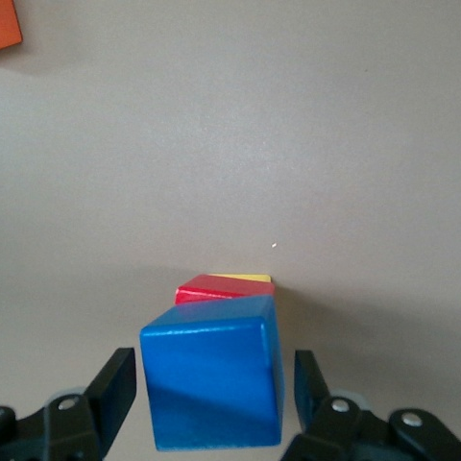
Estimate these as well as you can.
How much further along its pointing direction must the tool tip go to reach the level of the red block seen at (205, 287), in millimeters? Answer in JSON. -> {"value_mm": 52}
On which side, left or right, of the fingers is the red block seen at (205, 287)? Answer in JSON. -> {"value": "left"}
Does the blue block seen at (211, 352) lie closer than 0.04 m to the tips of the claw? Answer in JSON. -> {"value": true}
